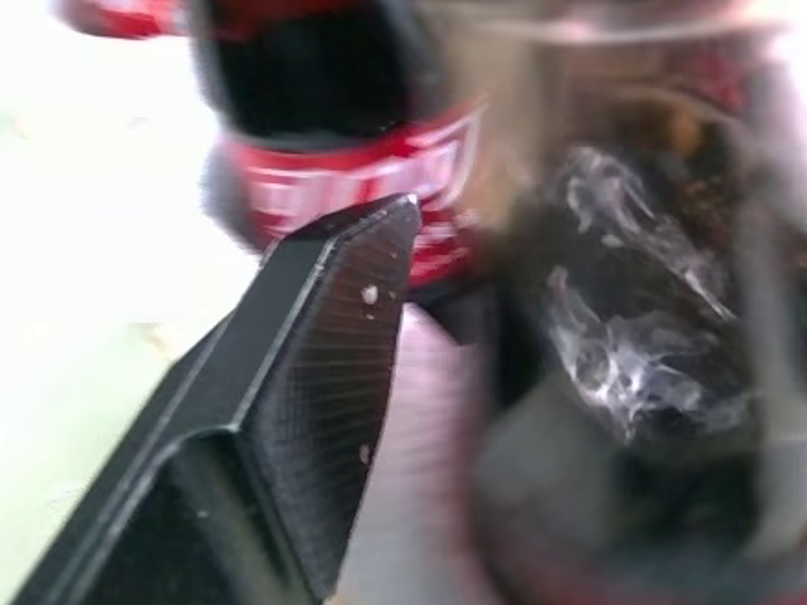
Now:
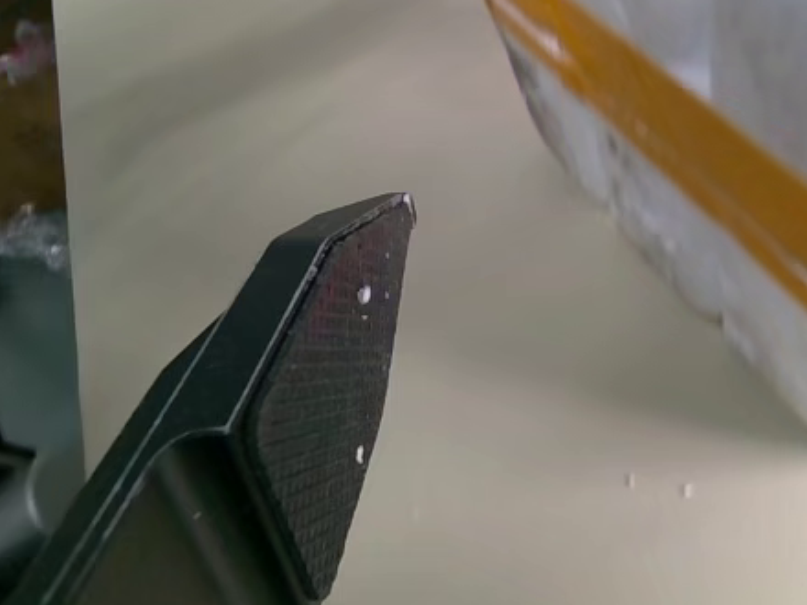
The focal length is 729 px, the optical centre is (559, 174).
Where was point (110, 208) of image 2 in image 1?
out of view
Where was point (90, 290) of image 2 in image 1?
out of view
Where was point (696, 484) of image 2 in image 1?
out of view
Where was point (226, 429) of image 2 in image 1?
on the gripper
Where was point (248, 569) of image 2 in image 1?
on the gripper
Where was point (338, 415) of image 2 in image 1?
on the gripper
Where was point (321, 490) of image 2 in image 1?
on the gripper
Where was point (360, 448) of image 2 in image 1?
on the gripper
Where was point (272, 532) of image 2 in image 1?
on the gripper
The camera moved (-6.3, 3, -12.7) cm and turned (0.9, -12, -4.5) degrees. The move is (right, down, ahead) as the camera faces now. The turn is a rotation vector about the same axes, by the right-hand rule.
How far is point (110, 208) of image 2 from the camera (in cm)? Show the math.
Same point in image 1: out of view, so can't triangulate
Estimated depth ≈ 42.9 cm
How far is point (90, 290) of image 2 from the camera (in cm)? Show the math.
Same point in image 1: out of view, so can't triangulate
Estimated depth ≈ 39.2 cm
